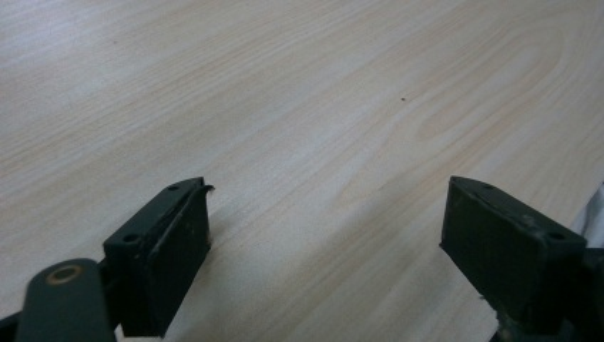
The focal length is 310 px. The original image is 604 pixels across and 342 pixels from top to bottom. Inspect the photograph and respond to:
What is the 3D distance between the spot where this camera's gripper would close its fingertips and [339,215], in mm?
12

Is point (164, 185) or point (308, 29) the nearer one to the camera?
point (164, 185)

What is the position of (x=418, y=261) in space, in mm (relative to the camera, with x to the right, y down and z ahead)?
(44, 34, 116)

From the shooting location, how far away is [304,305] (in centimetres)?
10.5

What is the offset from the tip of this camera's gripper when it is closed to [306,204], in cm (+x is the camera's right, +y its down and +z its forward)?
(-0.8, 0.5, 0.6)

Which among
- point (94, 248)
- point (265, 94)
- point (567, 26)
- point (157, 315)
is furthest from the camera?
point (567, 26)

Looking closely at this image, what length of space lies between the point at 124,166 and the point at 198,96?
4.2cm

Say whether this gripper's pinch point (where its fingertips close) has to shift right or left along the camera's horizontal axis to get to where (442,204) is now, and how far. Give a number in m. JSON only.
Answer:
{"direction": "right", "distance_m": 0.048}

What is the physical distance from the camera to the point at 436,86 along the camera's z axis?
0.153 metres

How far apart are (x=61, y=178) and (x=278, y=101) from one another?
0.088 m

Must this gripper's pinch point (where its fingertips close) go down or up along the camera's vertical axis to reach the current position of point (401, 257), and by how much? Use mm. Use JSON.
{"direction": "down", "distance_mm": 25}

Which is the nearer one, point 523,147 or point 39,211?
point 39,211

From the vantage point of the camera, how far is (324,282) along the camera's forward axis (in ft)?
0.357

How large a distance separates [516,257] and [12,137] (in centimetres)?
16.6

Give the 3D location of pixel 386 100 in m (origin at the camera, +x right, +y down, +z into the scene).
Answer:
(0.040, -0.033, 0.146)

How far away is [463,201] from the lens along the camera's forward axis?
0.257 feet

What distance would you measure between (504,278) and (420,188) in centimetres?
6.4

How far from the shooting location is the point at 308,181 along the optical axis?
4.88 inches

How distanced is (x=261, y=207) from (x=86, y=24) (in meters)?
0.121

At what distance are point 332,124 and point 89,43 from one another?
0.381 feet

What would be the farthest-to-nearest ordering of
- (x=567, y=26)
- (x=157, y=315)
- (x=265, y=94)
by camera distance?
(x=567, y=26), (x=265, y=94), (x=157, y=315)

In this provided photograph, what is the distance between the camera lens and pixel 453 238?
3.36 inches

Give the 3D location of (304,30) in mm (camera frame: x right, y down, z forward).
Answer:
(1, -72, 158)

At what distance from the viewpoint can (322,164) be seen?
12.8 centimetres

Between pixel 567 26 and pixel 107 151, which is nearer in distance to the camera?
pixel 107 151

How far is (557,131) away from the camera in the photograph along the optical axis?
0.492 ft

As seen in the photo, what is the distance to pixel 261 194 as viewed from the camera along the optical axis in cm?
11.9
